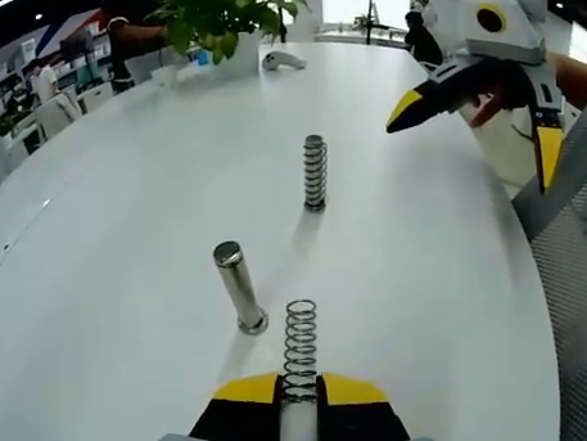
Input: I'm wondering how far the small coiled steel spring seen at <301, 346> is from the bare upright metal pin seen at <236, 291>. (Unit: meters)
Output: Estimated: 0.047 meters.
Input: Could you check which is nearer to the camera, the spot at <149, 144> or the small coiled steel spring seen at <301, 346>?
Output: Going with the small coiled steel spring seen at <301, 346>.
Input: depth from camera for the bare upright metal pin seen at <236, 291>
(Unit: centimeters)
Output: It's 11.1 centimeters away.
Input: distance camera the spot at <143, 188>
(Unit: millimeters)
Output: It's 261 millimeters away.
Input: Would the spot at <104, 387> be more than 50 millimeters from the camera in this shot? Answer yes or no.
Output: yes
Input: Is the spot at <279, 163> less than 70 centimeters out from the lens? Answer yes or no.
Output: yes
